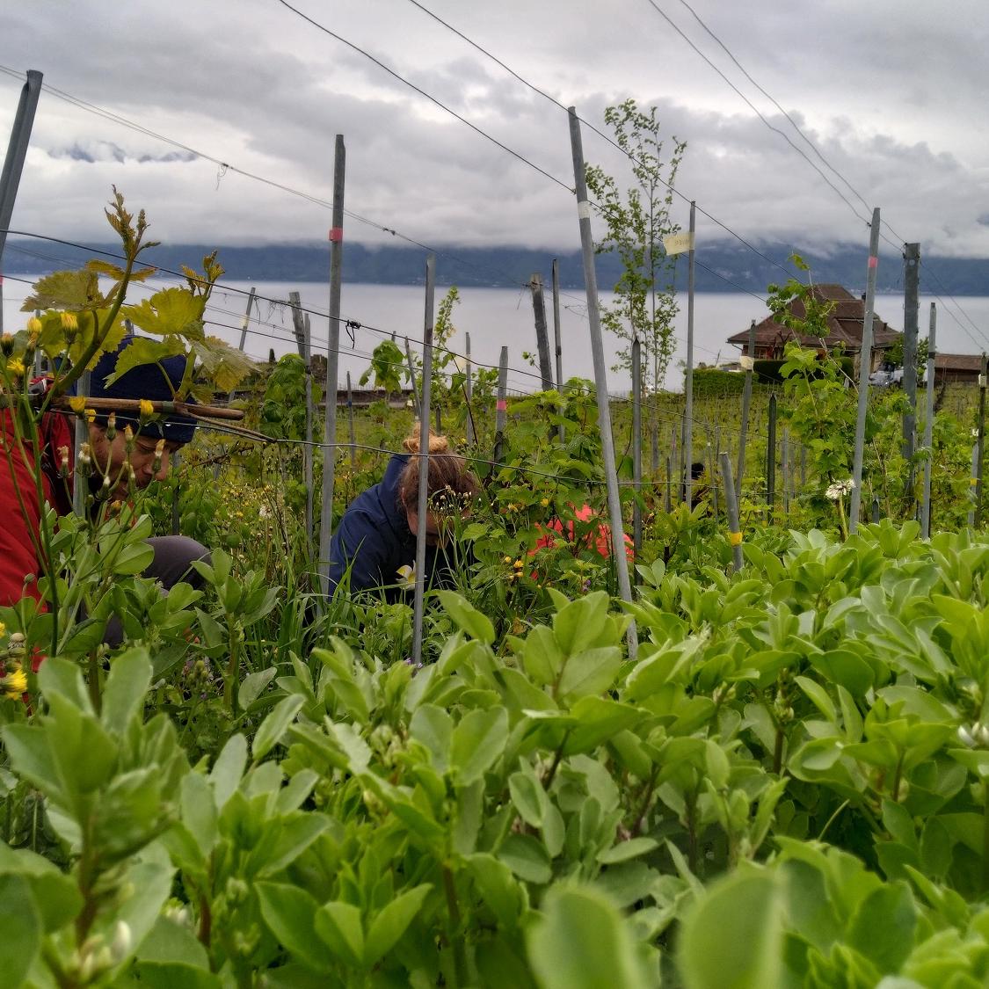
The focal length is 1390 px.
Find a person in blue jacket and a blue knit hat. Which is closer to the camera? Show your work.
Person in blue jacket: pixel (396, 523), depth: about 418.0 cm
Blue knit hat: pixel (142, 389), depth: about 295.7 cm
Compare the depths: 295.7 < 418.0
Answer: blue knit hat
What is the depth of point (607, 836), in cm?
172.7
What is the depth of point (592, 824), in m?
1.73
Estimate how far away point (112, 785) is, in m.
1.56
